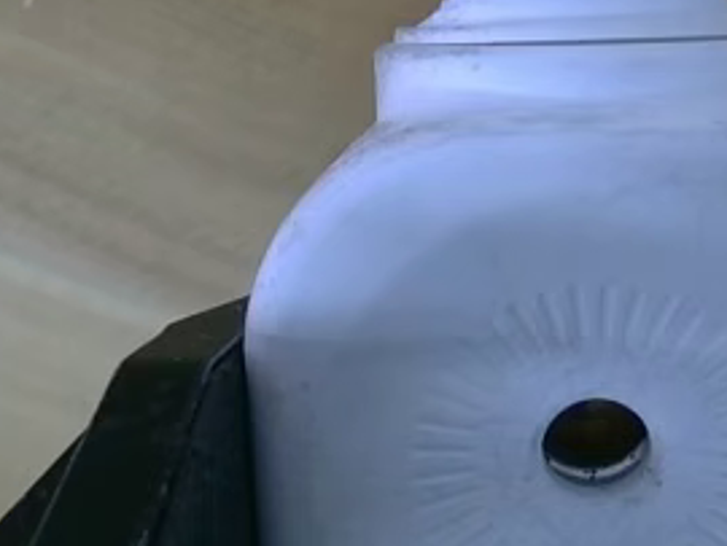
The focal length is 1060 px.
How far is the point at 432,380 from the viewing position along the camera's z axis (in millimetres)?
84

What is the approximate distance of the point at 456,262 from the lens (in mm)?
81

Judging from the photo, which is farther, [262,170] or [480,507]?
[262,170]

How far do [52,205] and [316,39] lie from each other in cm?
5.0

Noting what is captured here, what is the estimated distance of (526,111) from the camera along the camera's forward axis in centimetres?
8.0

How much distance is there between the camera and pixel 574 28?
0.08 meters

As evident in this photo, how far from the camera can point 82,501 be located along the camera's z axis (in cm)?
7.0

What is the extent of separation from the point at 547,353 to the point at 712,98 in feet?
0.08

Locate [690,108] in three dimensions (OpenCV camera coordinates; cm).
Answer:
(2.5, -1.2, 7.8)

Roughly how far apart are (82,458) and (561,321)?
36 millimetres

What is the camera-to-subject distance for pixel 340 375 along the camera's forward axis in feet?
0.28

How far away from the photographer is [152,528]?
0.07 metres

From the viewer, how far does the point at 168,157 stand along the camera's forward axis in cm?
15.8

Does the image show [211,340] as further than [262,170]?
No

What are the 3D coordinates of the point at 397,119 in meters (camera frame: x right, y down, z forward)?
(0.003, -0.013, 0.087)

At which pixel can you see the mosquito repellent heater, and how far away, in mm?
(596, 477), 85 mm

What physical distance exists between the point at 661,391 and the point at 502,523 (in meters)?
0.02
